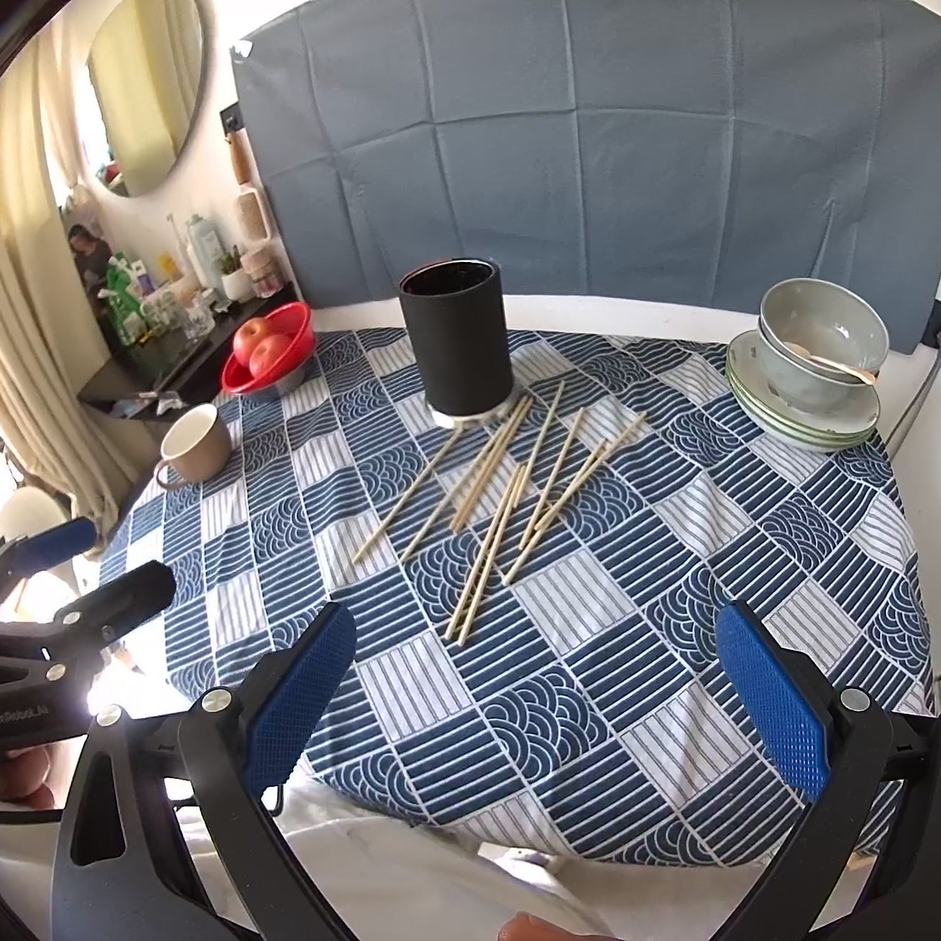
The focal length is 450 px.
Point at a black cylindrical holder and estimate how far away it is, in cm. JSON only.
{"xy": [452, 302], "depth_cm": 39.5}
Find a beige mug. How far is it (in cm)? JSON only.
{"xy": [195, 446], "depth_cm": 44.2}
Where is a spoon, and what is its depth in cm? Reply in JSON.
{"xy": [866, 377], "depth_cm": 31.4}
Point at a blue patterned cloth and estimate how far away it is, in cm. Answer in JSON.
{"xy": [585, 727], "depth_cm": 28.6}
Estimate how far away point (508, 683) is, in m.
0.31
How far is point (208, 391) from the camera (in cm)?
62.2
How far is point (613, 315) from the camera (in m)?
0.67
